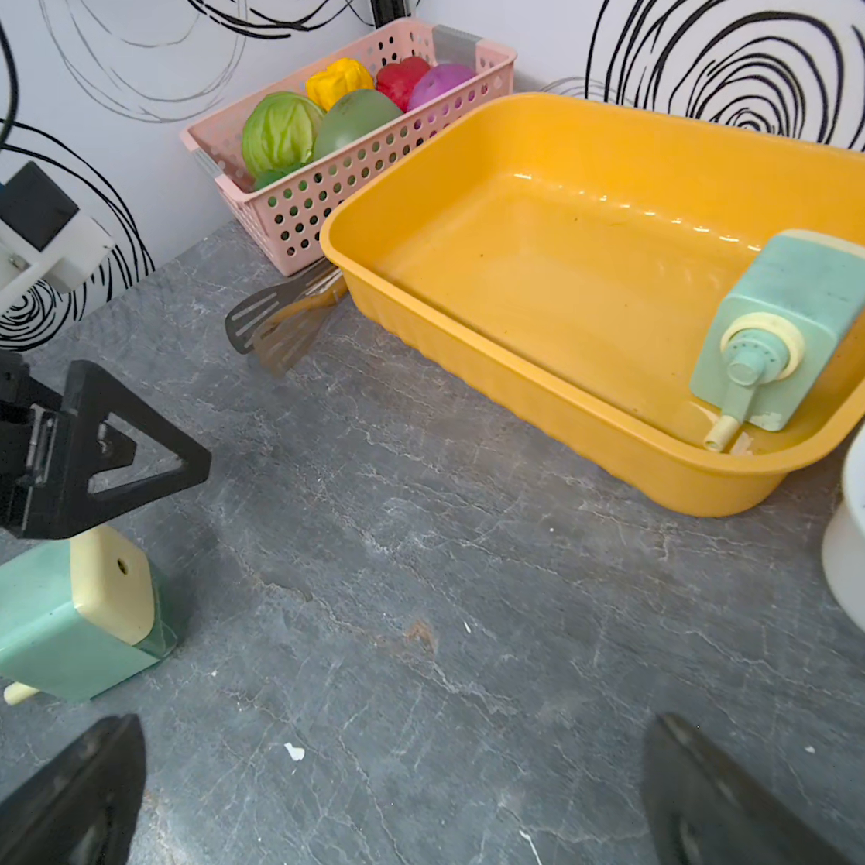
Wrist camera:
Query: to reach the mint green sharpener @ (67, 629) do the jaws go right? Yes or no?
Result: No
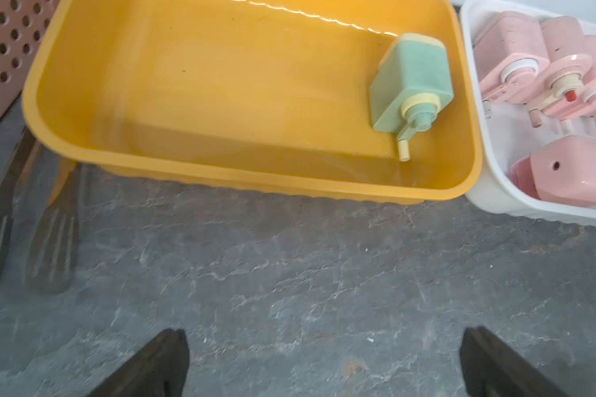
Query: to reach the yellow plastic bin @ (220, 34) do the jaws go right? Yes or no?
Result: No
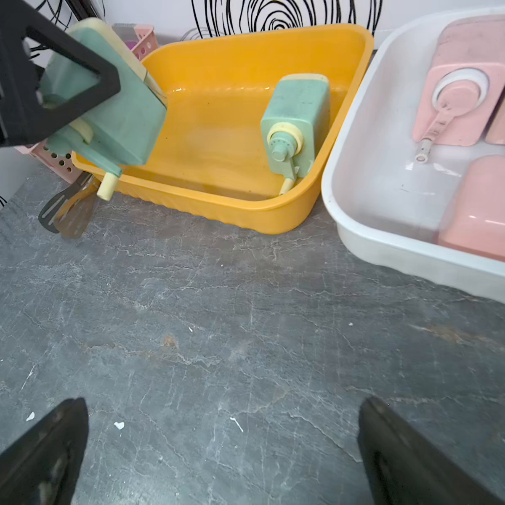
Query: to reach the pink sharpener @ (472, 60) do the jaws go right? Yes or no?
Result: Yes
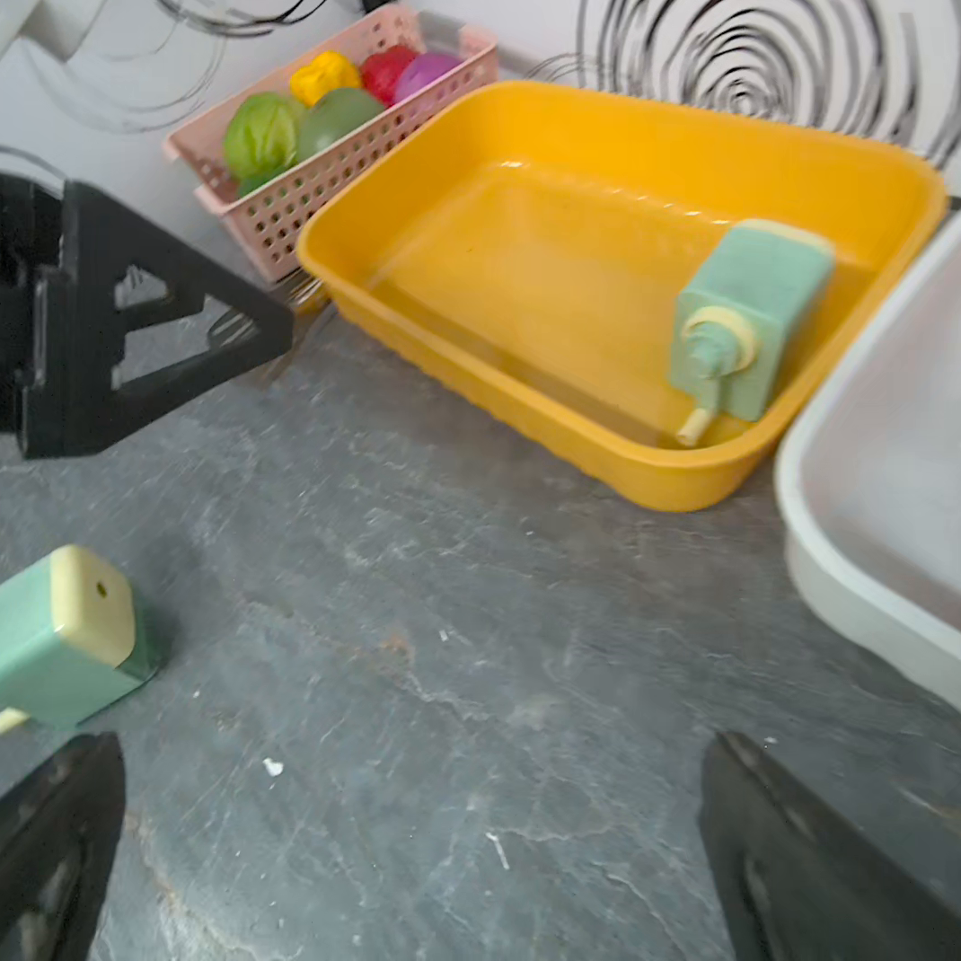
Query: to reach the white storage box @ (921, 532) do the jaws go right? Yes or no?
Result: Yes
